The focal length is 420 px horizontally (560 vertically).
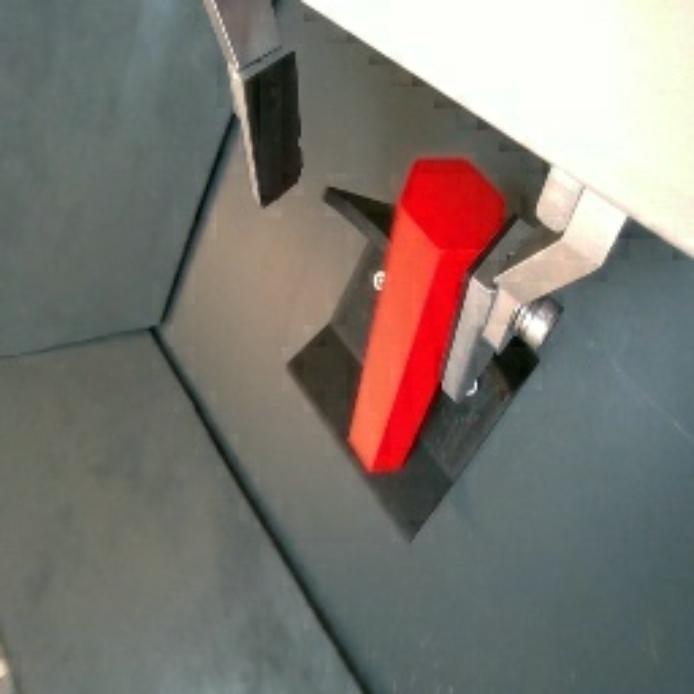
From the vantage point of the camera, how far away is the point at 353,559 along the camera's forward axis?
323 mm

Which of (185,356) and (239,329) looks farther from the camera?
(185,356)

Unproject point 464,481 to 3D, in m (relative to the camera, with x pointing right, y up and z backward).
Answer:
(0.080, -0.065, -0.271)

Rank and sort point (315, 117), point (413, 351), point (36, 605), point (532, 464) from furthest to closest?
point (36, 605) → point (315, 117) → point (532, 464) → point (413, 351)

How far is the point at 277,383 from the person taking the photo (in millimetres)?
350

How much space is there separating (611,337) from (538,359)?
0.120ft

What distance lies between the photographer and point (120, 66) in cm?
32.5

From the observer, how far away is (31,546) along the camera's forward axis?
0.362 m

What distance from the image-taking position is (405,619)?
30.3 centimetres

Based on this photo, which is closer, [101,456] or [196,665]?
[196,665]

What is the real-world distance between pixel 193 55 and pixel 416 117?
0.181 metres

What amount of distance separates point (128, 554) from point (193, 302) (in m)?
0.174

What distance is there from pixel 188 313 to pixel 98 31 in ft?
0.596

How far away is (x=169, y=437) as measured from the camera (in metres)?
0.392

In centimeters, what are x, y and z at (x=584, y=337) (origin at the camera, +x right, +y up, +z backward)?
(13.2, 0.4, -22.7)

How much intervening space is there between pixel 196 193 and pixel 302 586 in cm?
27.0

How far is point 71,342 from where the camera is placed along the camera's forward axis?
1.400 feet

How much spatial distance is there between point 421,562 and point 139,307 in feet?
1.030

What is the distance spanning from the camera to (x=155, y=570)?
35.1 cm

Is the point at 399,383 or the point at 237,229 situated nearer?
the point at 399,383

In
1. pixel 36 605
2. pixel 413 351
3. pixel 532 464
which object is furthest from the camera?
pixel 36 605

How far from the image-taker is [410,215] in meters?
0.147

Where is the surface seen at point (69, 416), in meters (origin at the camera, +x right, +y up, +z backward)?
(-0.259, -0.050, -0.403)
